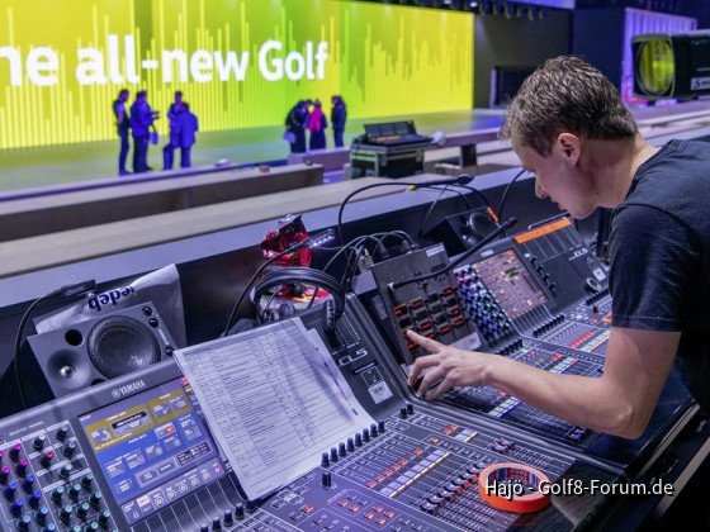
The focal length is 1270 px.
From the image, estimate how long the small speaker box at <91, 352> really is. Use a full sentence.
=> The length of the small speaker box at <91, 352> is about 0.24 m.
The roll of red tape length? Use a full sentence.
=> The estimated length of the roll of red tape is 0.11 m.
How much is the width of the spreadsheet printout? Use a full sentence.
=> The physical width of the spreadsheet printout comes out to 0.24 m.
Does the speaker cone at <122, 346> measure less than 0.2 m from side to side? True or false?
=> True
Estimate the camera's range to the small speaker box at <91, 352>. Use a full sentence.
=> Looking through the camera, the small speaker box at <91, 352> is about 1.99 m away.
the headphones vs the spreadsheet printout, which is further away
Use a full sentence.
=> Checking the headphones against the spreadsheet printout, the farther from the camera turns out to be the headphones.
